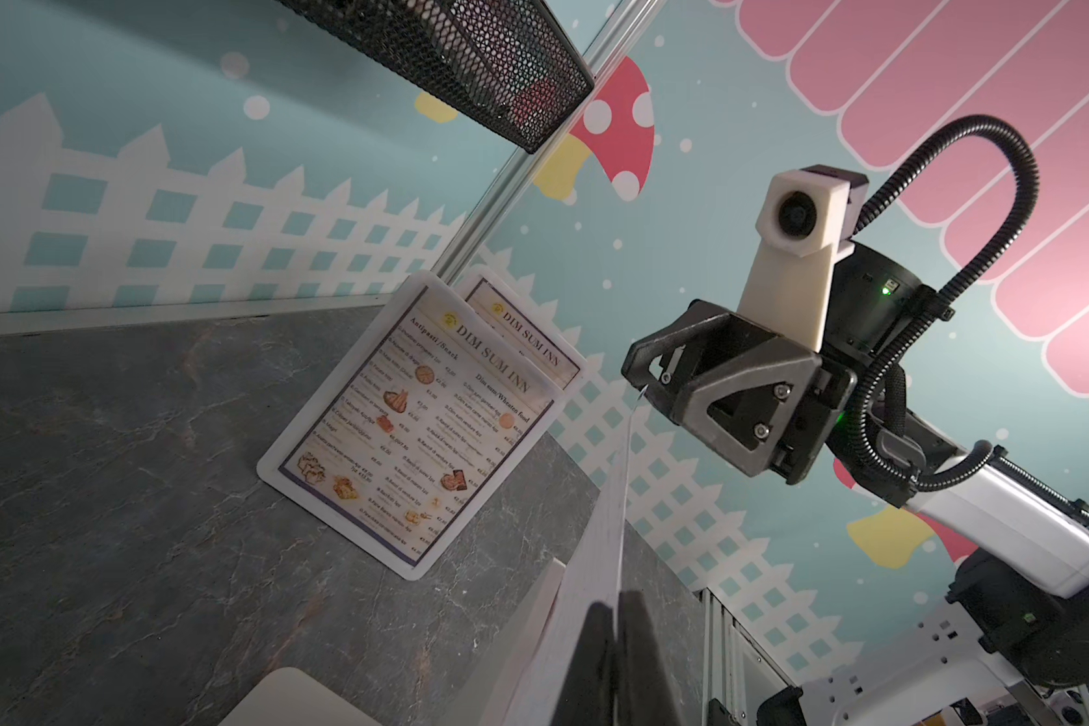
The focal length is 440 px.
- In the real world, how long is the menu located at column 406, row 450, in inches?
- ~8.6 in.
